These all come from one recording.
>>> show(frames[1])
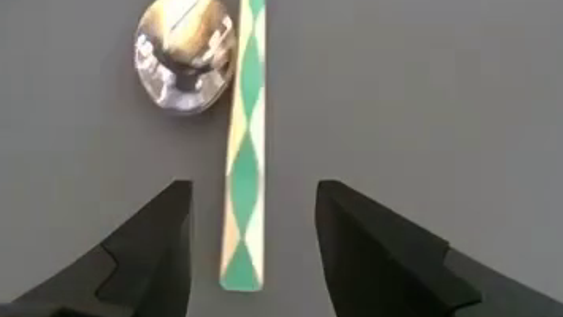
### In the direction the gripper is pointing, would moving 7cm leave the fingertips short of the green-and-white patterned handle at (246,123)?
no

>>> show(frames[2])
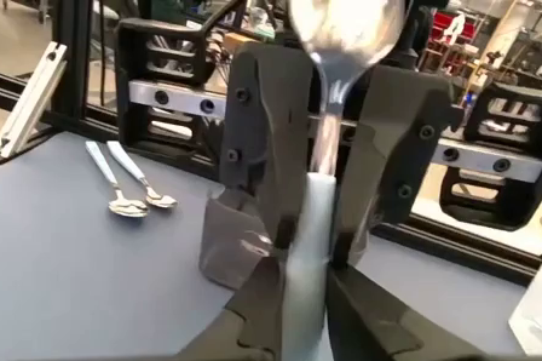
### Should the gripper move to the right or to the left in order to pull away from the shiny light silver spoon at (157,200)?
right

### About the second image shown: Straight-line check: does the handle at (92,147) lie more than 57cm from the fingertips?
no

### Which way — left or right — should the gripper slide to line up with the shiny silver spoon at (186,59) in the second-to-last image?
left

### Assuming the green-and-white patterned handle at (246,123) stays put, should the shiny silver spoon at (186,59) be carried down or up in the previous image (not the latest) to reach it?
down

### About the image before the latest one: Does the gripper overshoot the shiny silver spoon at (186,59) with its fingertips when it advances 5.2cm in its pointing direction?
yes

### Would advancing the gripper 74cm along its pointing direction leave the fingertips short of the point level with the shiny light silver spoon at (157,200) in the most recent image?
no

